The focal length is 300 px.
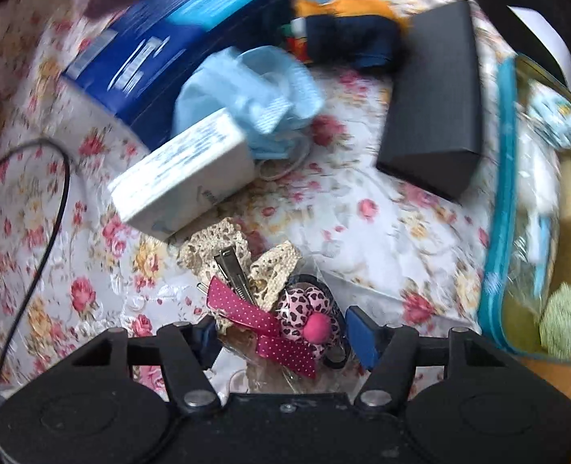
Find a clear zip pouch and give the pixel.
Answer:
[524,214]

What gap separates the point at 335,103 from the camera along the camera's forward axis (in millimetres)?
191

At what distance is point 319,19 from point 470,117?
11.3 centimetres

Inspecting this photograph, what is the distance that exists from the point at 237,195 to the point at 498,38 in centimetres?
33.1

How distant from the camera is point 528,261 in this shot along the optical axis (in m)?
0.172

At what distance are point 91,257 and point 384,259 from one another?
18.5 cm

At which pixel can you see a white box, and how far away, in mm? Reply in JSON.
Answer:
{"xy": [185, 174], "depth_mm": 128}

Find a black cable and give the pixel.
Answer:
(57, 224)

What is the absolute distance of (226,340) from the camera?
12.8 centimetres

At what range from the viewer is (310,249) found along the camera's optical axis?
171 mm

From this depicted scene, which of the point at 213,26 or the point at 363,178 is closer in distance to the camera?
the point at 213,26

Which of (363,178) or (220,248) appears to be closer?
(220,248)

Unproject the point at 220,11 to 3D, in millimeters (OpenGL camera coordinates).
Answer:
(-39, 131, -142)

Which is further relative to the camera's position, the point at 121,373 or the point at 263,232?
the point at 263,232

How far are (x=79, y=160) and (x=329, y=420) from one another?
229 mm

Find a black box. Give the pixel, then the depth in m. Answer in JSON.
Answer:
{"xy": [435, 97], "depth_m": 0.149}

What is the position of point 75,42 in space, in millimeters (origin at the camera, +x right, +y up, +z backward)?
(-216, 197, -206)

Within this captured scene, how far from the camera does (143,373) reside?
15.8 cm

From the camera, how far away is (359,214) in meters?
0.175

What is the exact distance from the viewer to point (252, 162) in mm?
154

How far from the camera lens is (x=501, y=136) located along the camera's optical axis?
198 mm

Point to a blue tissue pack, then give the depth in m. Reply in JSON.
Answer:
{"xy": [169, 41], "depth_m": 0.137}
